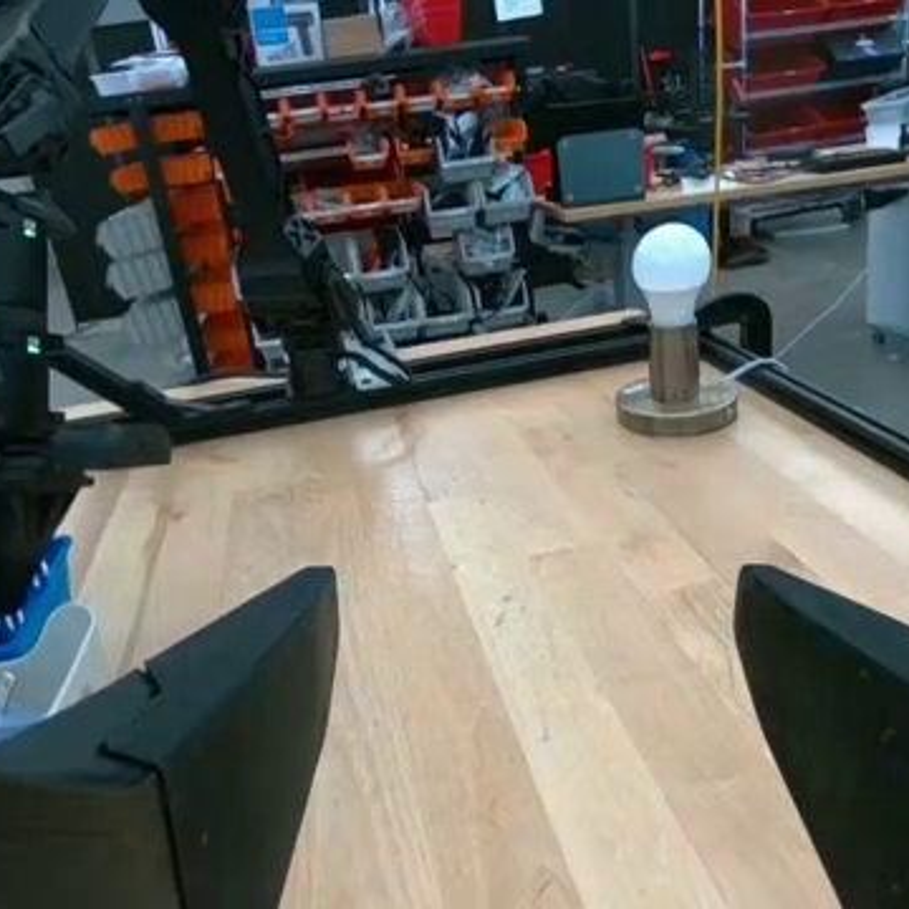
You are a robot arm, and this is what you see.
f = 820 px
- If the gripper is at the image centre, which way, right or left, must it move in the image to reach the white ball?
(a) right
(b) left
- a
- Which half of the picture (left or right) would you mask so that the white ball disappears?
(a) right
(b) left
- a
